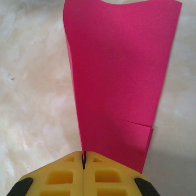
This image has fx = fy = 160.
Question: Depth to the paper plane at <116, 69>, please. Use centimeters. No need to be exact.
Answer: 12 centimetres

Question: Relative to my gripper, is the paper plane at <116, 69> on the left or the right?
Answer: right

